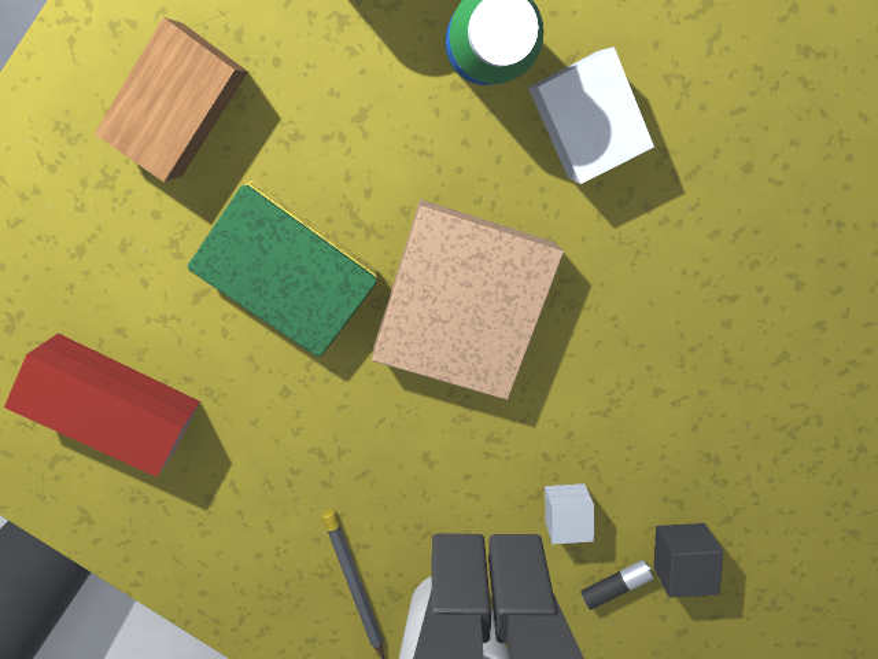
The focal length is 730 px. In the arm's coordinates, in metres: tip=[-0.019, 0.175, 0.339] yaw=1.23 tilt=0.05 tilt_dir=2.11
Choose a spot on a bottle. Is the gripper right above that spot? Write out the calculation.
Bottle: at (494, 40)
Spot straight below the gripper: (439, 254)
Error right in the picture ≈ 0.021 m
Error up in the picture ≈ 0.108 m
Picture right, in the arm's axes = (cos(yaw), sin(yaw)) = (cos(1.23), sin(1.23)) = (0.334, 0.942)
Picture up, in the arm's axes = (-sin(yaw), cos(yaw)) = (-0.942, 0.334)
Move = error right * picture right + error up * picture up = 0.021 * (0.334, 0.942) + 0.108 * (-0.942, 0.334) = (-0.095, 0.056) m
New position = tip + move = (-0.019, 0.175) + (-0.095, 0.056) = (-0.114, 0.231) m
Length of the move = sqrt((-0.095)^2 + 0.056^2) = 0.110 m
Lined up (within 0.02 m)? 0.110 >= 0.02, so no
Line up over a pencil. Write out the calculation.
Pencil: at (353, 580)
Spot straight below the gripper: (439, 254)
Error right in the picture ≈ -0.058 m
Error up in the picture ≈ -0.233 m
Picture right, in the arm's axes = (cos(yaw), sin(yaw)) = (cos(1.23), sin(1.23)) = (0.334, 0.942)
Picture up, in the arm's axes = (-sin(yaw), cos(yaw)) = (-0.942, 0.334)
Move = error right * picture right + error up * picture up = -0.058 * (0.334, 0.942) + (-0.233) * (-0.942, 0.334) = (0.200, -0.132) m
New position = tip + move = (-0.019, 0.175) + (0.200, -0.132) = (0.181, 0.043) m
Length of the move = sqrt(0.200^2 + (-0.132)^2) = 0.240 m
Lined up already (within 0.02 m)? 0.240 >= 0.02, so no
